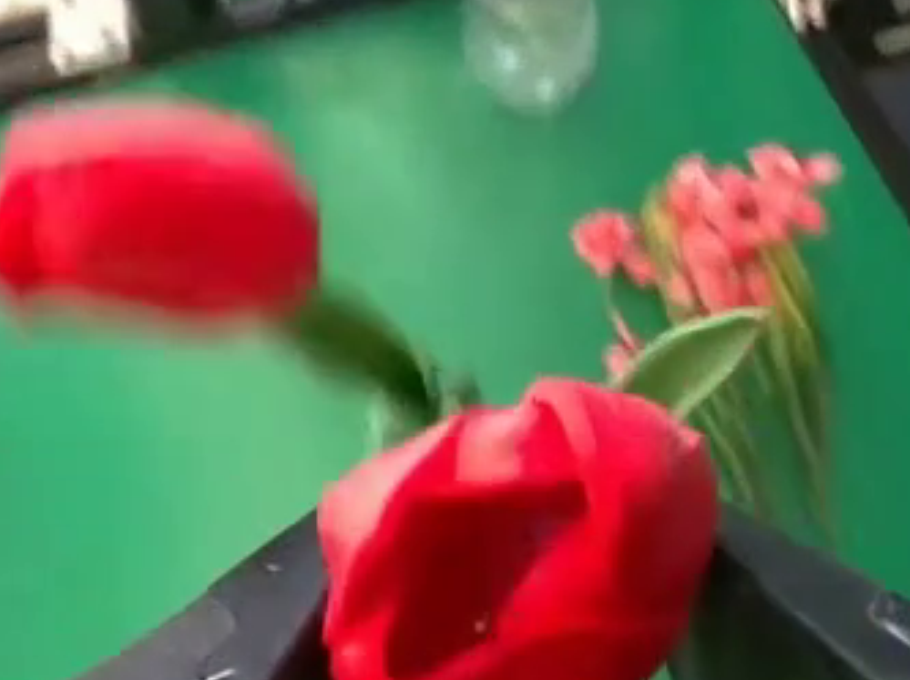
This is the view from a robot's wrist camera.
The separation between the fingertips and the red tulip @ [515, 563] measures 4 cm.
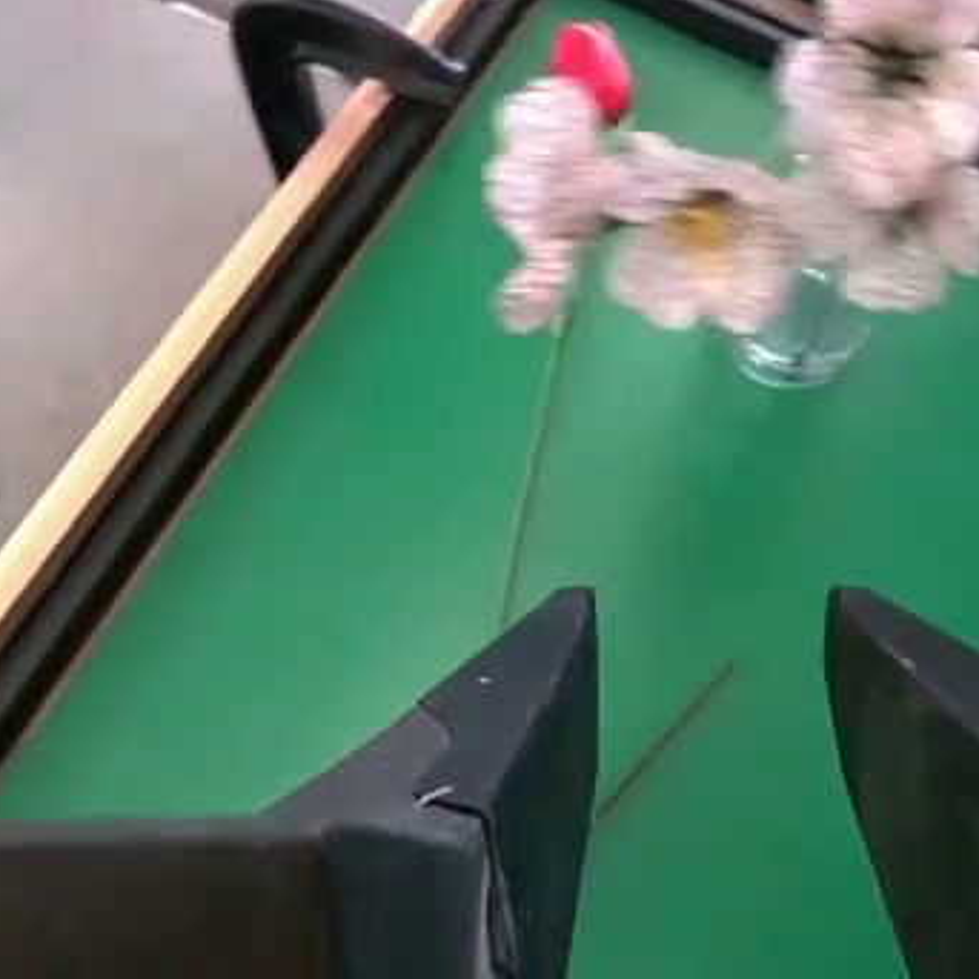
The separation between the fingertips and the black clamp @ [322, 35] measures 37 cm.
